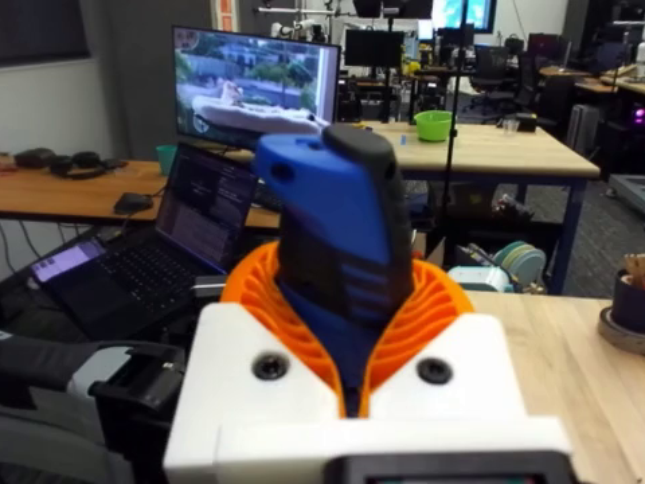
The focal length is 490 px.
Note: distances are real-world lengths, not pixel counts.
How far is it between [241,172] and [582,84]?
498.7 cm

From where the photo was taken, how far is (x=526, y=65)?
5.832 meters

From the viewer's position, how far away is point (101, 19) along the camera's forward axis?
10.301 feet

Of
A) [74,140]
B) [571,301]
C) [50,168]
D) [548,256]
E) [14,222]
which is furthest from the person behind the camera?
[74,140]

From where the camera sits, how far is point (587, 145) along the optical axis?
15.548 ft

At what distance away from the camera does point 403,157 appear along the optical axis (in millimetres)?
2256

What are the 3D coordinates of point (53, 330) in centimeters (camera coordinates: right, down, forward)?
(-127.1, 41.6, 236.2)

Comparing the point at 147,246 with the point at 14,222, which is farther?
the point at 14,222

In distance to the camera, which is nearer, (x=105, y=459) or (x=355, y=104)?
(x=105, y=459)

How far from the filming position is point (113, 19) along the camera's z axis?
10.176ft

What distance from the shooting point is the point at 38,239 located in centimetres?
280.3

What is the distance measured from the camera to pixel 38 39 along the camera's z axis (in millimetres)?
2742

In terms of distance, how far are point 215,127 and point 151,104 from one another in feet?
5.978

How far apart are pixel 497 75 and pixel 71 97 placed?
18.113 ft

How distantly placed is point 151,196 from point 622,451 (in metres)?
1.515

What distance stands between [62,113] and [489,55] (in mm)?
5650

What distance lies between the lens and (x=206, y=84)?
1656 millimetres

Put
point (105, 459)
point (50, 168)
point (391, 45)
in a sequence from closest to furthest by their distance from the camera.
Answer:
point (105, 459) → point (50, 168) → point (391, 45)

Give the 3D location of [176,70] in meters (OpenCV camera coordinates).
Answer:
(-0.501, -0.591, 1.697)

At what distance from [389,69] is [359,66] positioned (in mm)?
310

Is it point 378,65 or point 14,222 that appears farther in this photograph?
point 378,65

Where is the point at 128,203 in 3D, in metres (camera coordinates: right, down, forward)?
(-0.631, -0.125, 1.616)

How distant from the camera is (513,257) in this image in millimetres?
1158
